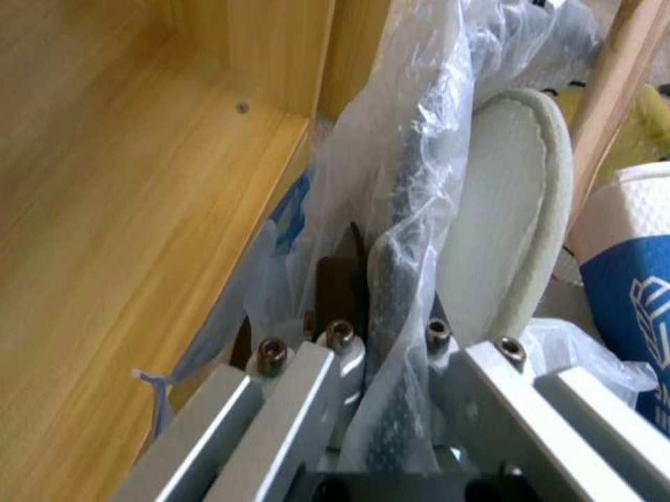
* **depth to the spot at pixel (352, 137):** 15.0 centimeters.
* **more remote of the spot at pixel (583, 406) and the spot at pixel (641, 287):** The spot at pixel (641, 287).
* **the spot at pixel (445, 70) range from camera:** 11.7 centimeters.
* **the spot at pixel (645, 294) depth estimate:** 15.2 centimeters.
